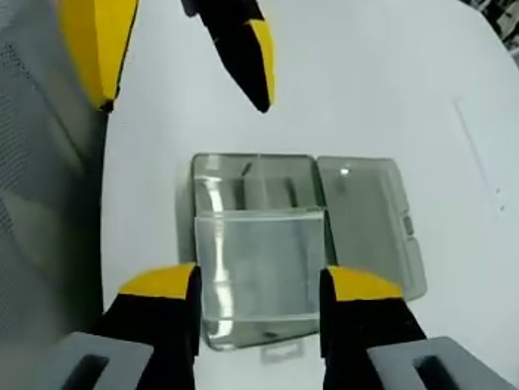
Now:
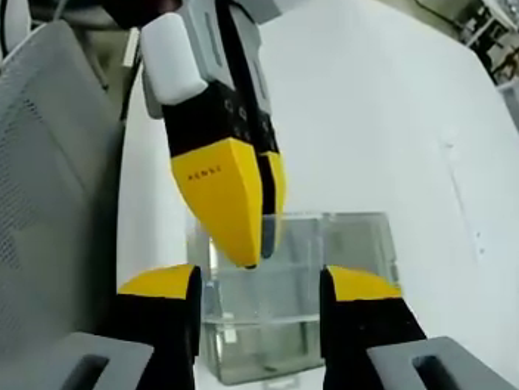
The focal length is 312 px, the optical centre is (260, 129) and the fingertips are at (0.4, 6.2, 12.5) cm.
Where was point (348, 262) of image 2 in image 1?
[353, 214]
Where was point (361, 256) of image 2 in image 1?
[370, 203]
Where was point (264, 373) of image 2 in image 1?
[264, 338]
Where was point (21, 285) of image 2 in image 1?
out of view
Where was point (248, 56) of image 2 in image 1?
out of view
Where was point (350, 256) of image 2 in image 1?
[355, 203]
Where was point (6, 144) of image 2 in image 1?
out of view
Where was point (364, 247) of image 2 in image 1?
[372, 194]
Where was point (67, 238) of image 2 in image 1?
[52, 195]
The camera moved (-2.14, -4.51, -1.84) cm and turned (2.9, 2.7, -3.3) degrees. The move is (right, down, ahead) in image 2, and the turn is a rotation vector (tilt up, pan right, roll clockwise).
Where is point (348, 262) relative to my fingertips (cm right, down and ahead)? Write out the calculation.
In image 1: (353, 214)
Lens distortion: too large to triangulate
Estimated depth: about 32.1 cm
Right of the camera: about 10.0 cm
Down from the camera: about 15.1 cm
Offset = (right, down, depth) - fingertips = (10.0, 15.1, 32.1) - (0.4, 6.2, 12.5) = (9.6, 8.9, 19.6) cm
Between the fingers? no
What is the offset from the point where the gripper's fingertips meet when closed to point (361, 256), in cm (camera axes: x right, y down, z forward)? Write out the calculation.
In image 1: (370, 203)
Lens distortion: too large to triangulate
Estimated depth: about 33.2 cm
Right of the camera: about 12.0 cm
Down from the camera: about 15.0 cm
Offset = (right, down, depth) - fingertips = (12.0, 15.0, 33.2) - (0.4, 6.2, 12.5) = (11.6, 8.8, 20.7) cm
Between the fingers? no
